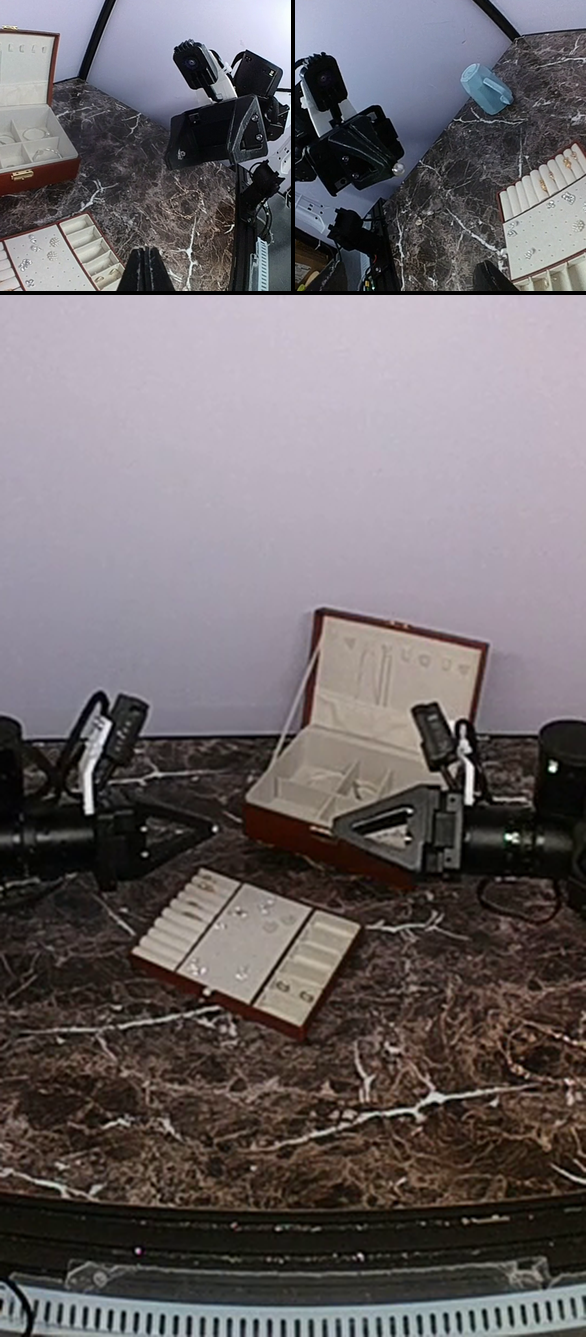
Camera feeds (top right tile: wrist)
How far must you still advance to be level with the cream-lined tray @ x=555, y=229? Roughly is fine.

That'd be 0.12 m.

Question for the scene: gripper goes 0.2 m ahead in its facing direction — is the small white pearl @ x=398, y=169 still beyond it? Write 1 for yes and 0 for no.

0

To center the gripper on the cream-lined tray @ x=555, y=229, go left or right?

That's right.

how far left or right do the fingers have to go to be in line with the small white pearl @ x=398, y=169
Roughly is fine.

Probably 0.01 m to the left.

